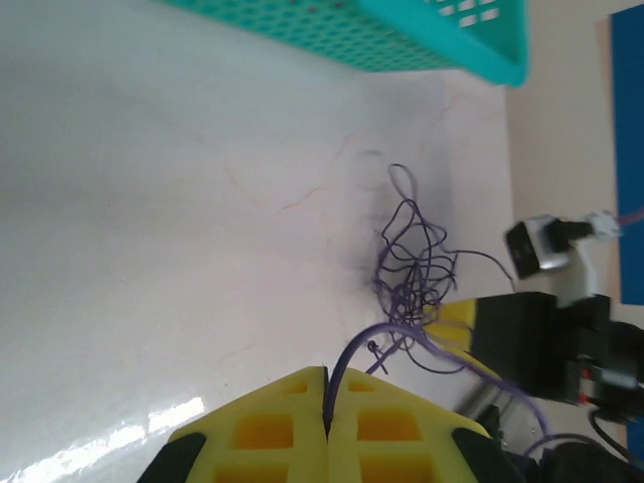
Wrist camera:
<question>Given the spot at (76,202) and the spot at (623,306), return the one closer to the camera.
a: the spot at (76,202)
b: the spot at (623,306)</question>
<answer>a</answer>
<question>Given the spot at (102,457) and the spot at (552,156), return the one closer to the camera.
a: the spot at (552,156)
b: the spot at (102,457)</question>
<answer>b</answer>
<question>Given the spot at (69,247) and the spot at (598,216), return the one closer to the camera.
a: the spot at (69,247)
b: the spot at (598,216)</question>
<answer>a</answer>
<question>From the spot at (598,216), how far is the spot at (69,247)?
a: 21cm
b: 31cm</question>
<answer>b</answer>
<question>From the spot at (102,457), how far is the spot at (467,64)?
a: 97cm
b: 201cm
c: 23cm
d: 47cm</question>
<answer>c</answer>
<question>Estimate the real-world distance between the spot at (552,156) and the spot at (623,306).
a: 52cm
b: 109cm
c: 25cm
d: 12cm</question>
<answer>c</answer>
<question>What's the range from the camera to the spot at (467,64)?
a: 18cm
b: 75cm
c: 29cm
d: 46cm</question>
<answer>a</answer>
